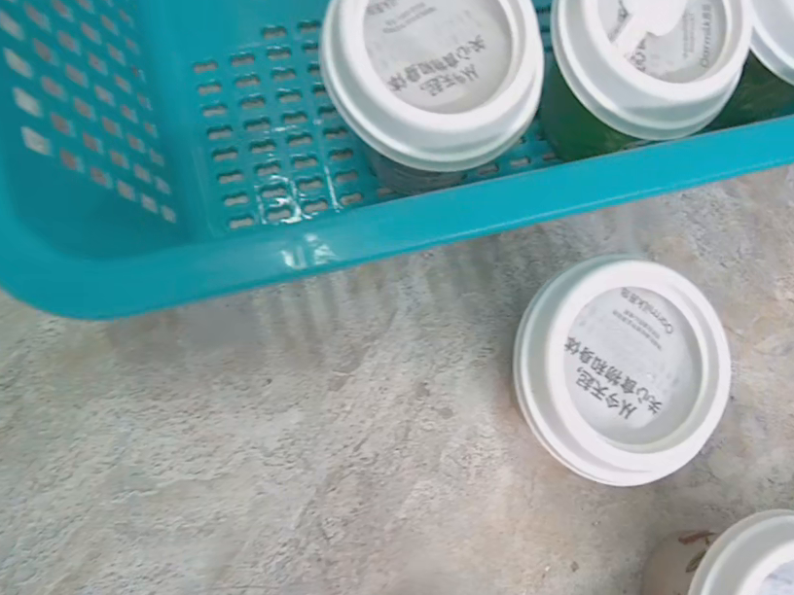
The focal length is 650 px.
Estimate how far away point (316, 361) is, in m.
0.260
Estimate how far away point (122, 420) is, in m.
0.244
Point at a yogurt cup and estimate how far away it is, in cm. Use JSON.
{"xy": [619, 348], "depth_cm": 21.8}
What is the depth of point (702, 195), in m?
0.302
